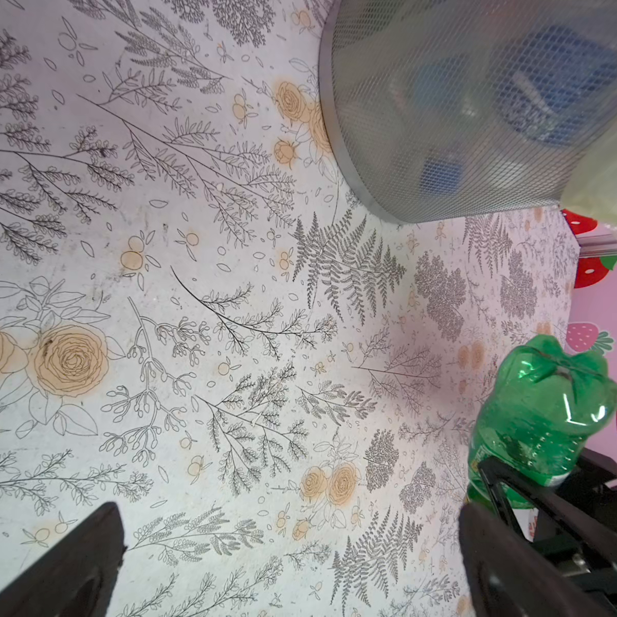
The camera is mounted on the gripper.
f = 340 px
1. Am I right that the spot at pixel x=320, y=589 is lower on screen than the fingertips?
yes
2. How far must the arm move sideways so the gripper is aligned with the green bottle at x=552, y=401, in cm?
right: 15.8
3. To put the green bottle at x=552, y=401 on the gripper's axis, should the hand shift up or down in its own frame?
down
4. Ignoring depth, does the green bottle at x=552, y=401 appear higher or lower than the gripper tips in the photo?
higher
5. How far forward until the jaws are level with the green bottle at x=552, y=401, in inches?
4.0
